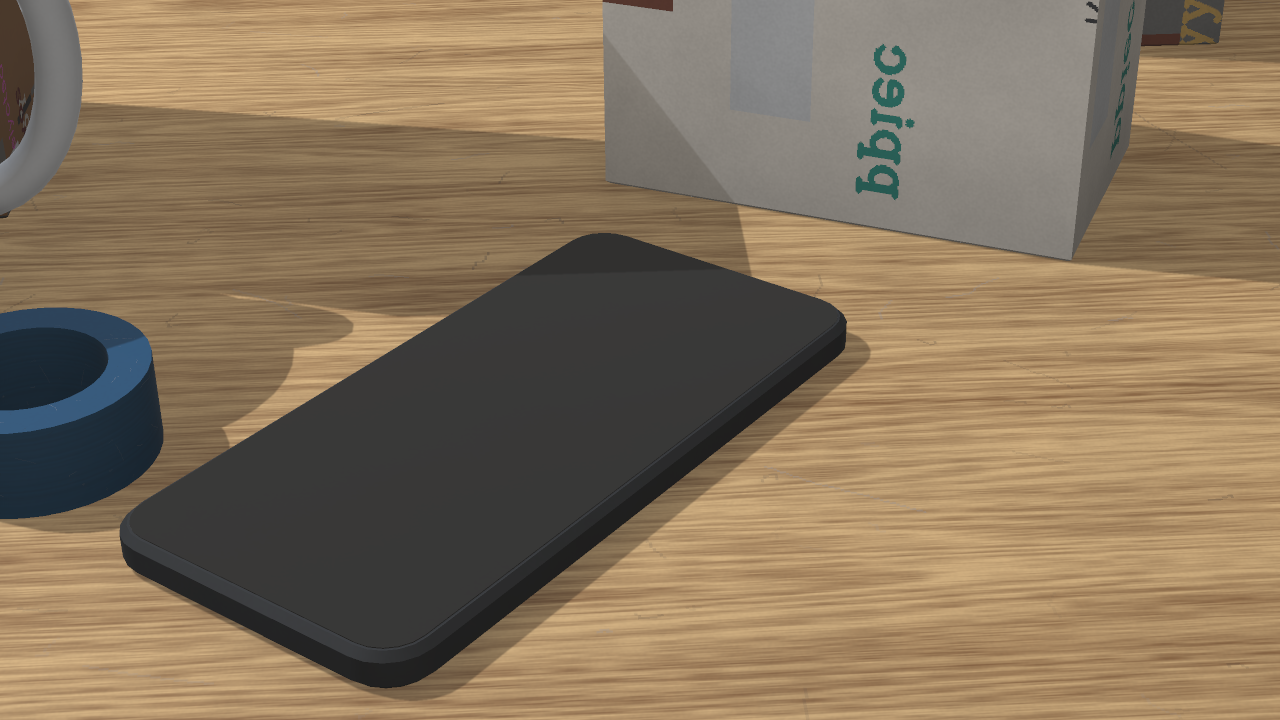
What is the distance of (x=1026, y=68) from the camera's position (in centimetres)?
46.6

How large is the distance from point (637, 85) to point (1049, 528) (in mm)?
169

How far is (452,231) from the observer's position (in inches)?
19.72

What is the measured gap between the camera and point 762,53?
0.49 meters

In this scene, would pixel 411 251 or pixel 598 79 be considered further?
pixel 598 79

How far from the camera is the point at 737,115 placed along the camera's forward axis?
0.50 m

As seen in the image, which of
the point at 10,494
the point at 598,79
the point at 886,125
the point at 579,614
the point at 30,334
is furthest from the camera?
the point at 598,79

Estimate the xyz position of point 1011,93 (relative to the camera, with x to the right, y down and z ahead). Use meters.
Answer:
(0.083, -0.060, 0.470)

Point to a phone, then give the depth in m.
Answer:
(480, 455), 0.401 m

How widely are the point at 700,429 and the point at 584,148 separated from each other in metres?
0.15

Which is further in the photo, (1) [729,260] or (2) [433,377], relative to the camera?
(1) [729,260]

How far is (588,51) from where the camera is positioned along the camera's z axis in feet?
1.96

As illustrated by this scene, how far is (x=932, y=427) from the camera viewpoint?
1.389 feet

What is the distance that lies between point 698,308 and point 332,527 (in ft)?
0.35

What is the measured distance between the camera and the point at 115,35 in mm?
612

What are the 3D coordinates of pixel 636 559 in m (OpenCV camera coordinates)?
(-0.001, 0.037, 0.385)

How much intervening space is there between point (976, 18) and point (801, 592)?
0.15 metres

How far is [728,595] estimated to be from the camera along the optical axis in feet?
1.23
